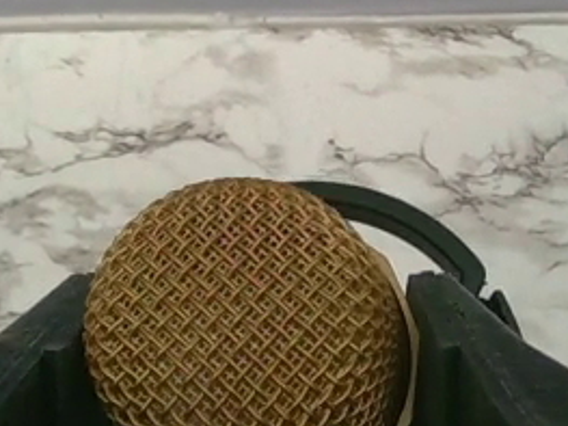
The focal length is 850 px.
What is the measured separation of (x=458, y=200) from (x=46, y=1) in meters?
0.284

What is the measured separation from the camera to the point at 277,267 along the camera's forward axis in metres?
0.117

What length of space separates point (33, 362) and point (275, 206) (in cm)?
4.0

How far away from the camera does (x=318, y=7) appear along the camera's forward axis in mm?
530

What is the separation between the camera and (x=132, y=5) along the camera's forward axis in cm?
53.3

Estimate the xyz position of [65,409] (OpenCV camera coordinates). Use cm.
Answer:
(-2.2, 2.0, 8.7)

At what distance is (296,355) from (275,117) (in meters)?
0.400

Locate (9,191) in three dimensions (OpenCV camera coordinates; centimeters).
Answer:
(-15.9, -1.3, 49.5)

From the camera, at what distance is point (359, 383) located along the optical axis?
11.1 centimetres

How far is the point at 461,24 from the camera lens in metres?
0.521

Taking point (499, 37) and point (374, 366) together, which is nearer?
point (374, 366)

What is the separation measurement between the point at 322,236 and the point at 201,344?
0.023 metres

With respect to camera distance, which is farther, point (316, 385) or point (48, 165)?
point (48, 165)

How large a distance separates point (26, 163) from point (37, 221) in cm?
3.8

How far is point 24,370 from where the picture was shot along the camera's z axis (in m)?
0.098

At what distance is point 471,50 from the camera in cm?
51.3

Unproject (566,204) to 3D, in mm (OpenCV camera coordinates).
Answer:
(159, -5, 475)

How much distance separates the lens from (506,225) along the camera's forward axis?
0.472 meters

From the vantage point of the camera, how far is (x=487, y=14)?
1.724 ft

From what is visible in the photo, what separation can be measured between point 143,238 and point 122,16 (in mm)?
443
